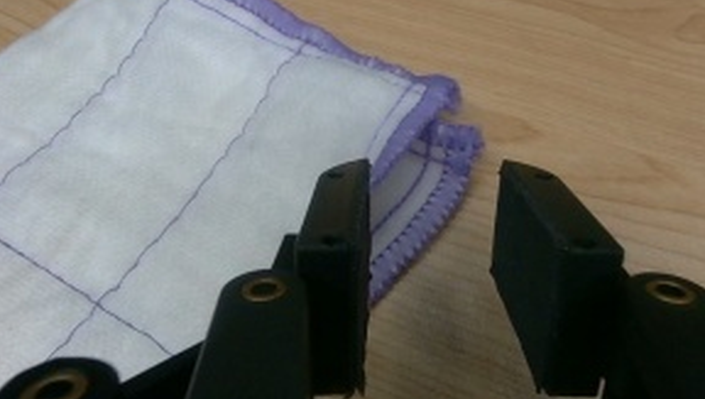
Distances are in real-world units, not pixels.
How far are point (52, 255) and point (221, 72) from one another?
64mm

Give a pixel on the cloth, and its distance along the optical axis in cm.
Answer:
(106,135), 14.4 cm

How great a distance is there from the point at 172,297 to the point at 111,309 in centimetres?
1.3

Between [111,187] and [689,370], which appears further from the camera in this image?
[111,187]

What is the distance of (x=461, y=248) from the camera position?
129 millimetres

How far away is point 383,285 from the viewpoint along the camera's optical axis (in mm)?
125

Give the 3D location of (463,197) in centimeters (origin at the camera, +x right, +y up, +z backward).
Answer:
(2.9, 0.1, -13.7)

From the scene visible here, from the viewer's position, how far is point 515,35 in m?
0.16

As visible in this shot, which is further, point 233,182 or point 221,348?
point 233,182

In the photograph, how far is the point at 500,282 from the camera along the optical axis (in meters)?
0.09

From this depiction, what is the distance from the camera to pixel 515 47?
0.16 m

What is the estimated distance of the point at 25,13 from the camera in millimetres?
187

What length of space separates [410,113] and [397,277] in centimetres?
4.1

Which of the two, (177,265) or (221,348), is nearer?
(221,348)

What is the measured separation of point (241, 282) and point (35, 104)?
0.11m

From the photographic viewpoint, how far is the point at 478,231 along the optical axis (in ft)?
0.43

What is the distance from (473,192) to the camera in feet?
0.45

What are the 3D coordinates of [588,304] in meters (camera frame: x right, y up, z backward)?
(0.032, -0.014, -0.070)
